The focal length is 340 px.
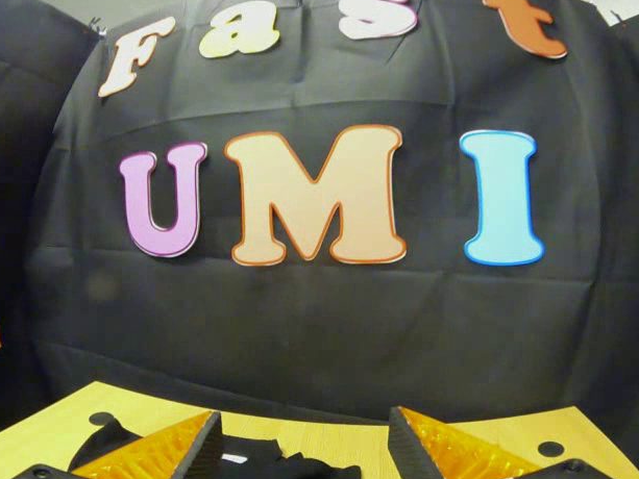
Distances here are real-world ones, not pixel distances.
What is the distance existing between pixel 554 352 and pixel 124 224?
3.362ft

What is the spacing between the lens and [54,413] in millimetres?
428

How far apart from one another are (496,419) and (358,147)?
2.140 ft

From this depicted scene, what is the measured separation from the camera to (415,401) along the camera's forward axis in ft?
1.932

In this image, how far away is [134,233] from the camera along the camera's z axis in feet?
2.464

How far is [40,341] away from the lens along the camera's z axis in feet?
2.554

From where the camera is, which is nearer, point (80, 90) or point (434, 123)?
point (434, 123)

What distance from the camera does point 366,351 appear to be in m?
0.625

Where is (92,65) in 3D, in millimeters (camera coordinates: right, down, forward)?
(-721, -708, 815)

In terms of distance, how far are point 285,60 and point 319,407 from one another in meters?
0.872

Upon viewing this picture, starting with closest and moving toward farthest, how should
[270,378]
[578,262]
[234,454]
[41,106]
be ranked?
[234,454]
[578,262]
[270,378]
[41,106]

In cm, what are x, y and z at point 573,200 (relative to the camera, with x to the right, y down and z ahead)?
(49.6, -11.1, 53.7)

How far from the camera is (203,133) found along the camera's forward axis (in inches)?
28.37

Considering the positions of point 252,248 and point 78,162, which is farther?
point 78,162

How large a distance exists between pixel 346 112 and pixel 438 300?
450mm

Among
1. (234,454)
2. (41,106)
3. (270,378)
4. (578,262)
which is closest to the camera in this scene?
(234,454)

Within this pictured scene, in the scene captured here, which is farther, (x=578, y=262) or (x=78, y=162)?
(x=78, y=162)

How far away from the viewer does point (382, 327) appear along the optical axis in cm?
62.2

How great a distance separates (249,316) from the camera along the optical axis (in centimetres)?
68.3

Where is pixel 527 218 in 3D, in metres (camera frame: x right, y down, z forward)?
(0.393, -0.061, 0.566)

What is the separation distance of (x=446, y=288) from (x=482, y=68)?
53.6 cm

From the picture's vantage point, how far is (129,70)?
0.783 metres

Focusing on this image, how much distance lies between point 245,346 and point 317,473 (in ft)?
1.228
